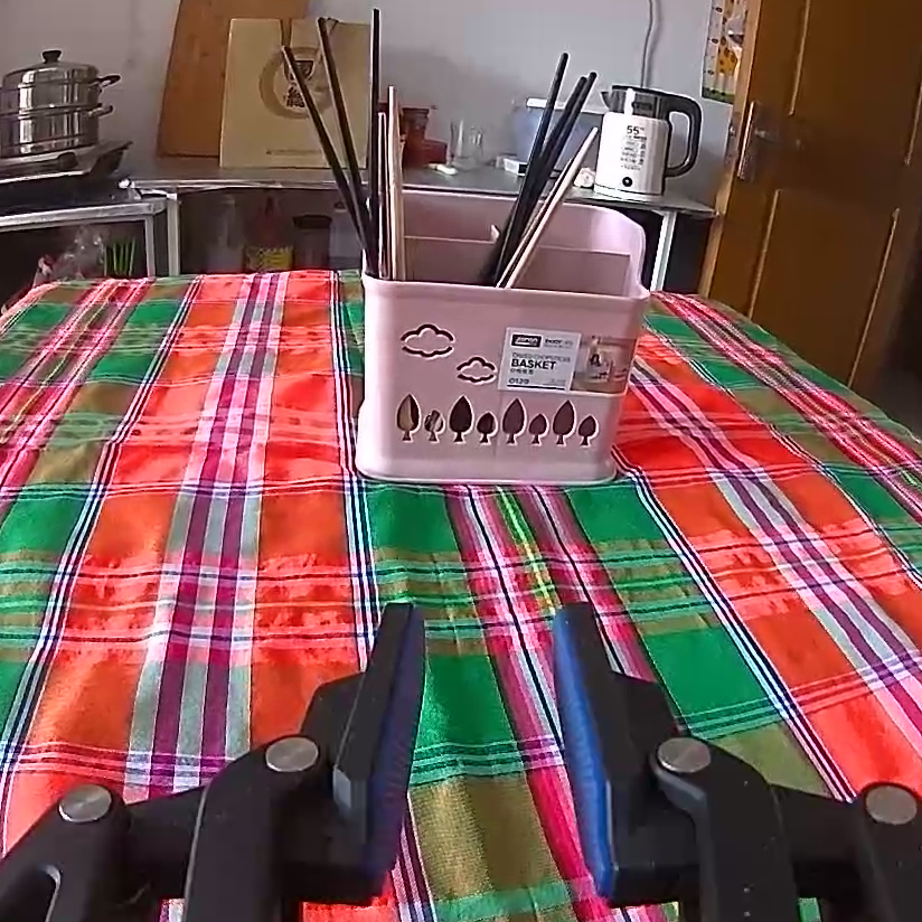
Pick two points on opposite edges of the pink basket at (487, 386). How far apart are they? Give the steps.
Actual span ≈ 13.9 cm
Edge pixels: (364, 334), (635, 347)
Apparent span = sqrt((635 - 364)^2 + (347 - 334)^2) = 271 px
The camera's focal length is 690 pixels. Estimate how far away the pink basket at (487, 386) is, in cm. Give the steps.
Distance = focal length * actual span / apparent span = 690 * 13.9 / 271 = 35.4 cm
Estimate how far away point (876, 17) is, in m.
1.269
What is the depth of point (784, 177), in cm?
141.3
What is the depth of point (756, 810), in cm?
6.8
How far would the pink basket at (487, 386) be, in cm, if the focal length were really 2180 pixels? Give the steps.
Distance = focal length * actual span / apparent span = 2180 * 13.9 / 271 = 111.8 cm
